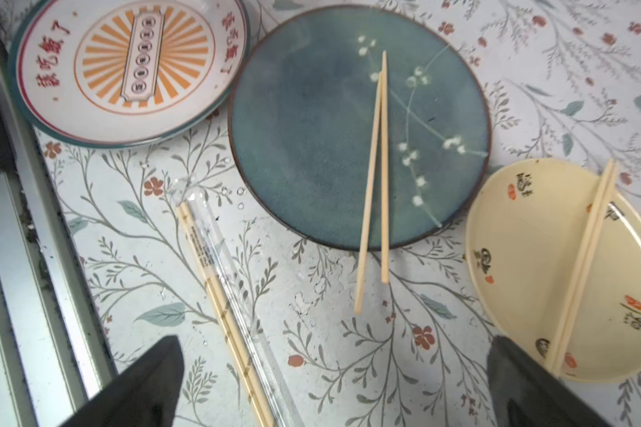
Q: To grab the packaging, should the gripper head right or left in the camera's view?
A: left
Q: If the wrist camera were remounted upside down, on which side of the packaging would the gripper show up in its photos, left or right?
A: left
